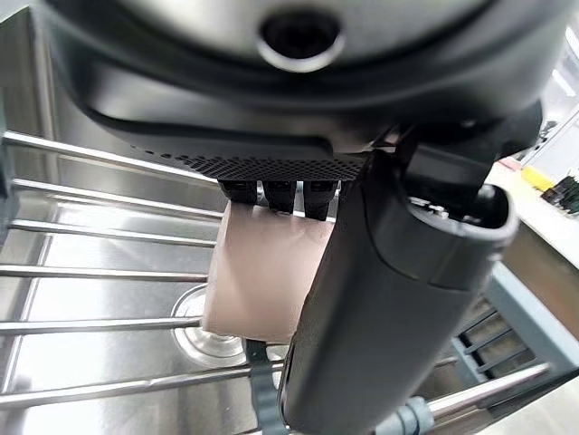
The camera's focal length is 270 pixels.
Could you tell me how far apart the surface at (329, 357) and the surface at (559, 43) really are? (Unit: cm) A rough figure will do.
9 cm

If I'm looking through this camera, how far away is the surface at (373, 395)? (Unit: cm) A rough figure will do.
9 cm

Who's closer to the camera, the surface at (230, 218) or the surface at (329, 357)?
the surface at (329, 357)

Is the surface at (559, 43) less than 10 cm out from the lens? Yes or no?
yes

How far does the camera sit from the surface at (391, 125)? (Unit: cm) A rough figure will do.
6 cm

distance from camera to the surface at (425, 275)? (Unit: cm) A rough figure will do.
6 cm

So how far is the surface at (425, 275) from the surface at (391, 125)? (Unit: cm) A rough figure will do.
3 cm

